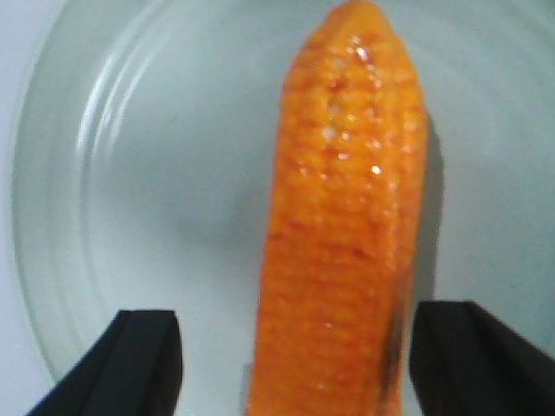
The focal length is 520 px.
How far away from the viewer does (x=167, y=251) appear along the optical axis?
174 millimetres

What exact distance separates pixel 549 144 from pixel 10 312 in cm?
20.2

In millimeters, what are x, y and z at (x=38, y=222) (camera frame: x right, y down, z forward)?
(-78, 5, 173)

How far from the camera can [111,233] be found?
0.180 metres

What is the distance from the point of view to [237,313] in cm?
16.6

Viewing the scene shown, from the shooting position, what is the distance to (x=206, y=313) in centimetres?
17.0

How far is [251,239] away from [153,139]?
0.150 ft

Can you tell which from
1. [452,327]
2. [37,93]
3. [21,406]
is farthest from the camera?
[21,406]

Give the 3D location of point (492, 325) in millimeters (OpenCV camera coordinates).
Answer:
(41, 22, 100)

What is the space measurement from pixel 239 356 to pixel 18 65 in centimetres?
13.6

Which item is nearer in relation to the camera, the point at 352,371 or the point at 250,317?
the point at 352,371

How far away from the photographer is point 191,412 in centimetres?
17.5

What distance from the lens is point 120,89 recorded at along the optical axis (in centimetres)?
16.8

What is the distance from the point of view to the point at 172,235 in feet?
0.565

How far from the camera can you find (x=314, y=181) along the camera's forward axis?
0.381ft

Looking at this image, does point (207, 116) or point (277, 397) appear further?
point (207, 116)

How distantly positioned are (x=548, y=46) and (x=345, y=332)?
0.084m

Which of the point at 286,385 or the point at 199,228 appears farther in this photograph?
the point at 199,228

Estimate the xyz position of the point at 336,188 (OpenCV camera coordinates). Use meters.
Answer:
(0.013, -0.004, 0.114)

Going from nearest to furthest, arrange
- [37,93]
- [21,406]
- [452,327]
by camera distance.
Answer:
1. [452,327]
2. [37,93]
3. [21,406]

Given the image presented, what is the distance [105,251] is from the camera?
0.181 metres

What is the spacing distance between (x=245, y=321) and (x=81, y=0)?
0.353 feet

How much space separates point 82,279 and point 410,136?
0.400 ft
